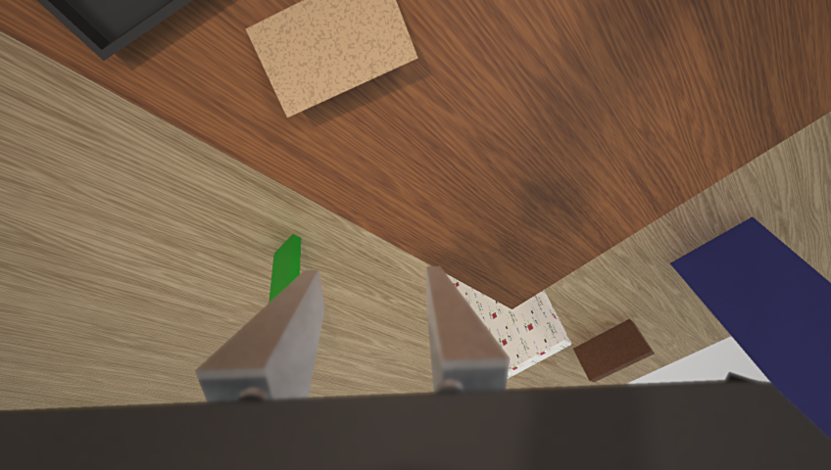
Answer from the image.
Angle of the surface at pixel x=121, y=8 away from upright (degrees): 90
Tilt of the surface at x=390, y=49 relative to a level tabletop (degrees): 33
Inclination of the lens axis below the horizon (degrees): 44
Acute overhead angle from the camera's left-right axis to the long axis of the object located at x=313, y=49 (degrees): 20
